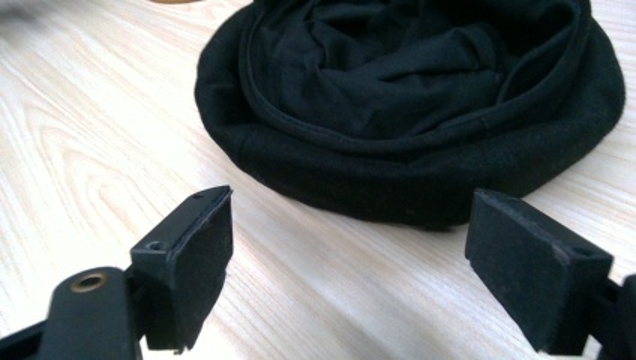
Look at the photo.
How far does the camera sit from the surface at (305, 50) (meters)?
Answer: It's 0.177 m away.
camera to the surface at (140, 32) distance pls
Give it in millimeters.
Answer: I'd estimate 306 mm.
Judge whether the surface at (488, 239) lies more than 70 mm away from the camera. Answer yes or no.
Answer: yes
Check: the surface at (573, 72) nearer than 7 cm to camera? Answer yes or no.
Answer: no
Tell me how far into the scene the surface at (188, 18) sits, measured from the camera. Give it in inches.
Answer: Looks like 12.1 in.
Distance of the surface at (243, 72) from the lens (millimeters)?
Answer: It's roughly 172 mm from the lens.
